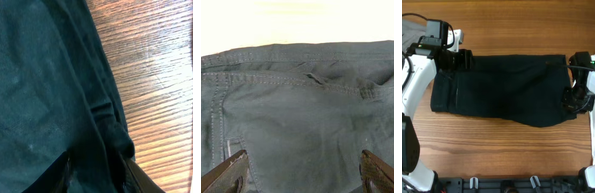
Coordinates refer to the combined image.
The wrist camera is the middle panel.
**Question:** fingertips—the black fabric at pixel 311,107 distance? In centimeters, please.
**Answer:** 12.6 centimetres.

